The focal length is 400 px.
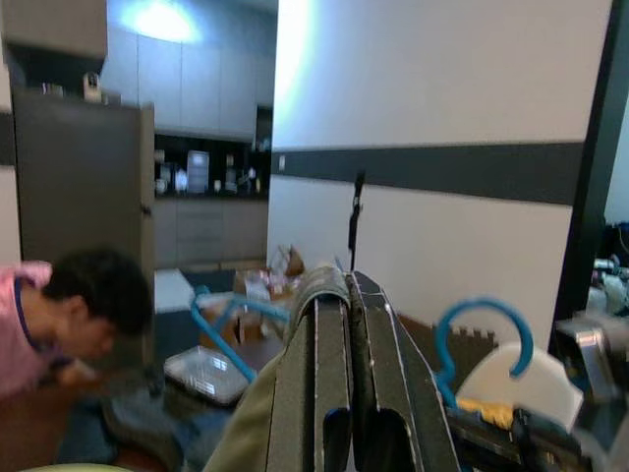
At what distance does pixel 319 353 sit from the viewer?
0.07 m

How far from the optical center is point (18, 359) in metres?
0.78

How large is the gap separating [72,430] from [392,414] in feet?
2.39

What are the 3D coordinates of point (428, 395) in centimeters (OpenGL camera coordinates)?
(1.9, -2.7, -6.9)

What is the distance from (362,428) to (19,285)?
946 mm

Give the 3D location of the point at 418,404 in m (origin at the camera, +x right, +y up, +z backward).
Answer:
(0.017, -0.028, -0.067)

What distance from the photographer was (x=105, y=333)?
817 millimetres

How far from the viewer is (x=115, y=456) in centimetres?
56.6

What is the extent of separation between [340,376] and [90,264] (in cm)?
85.9

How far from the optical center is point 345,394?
66mm

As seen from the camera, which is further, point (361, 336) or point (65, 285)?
point (65, 285)

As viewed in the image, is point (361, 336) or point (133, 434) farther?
point (133, 434)

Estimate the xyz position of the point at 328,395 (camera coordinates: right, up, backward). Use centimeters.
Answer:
(0.2, -2.6, -6.5)

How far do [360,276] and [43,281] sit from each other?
90.3 cm

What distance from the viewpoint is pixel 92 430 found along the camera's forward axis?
24.30 inches

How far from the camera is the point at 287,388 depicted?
0.227 ft

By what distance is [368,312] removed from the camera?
0.275ft

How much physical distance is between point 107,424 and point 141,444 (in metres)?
0.08

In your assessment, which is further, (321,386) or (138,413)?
(138,413)

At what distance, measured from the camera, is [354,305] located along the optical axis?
0.09 meters

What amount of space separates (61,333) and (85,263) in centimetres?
14.4
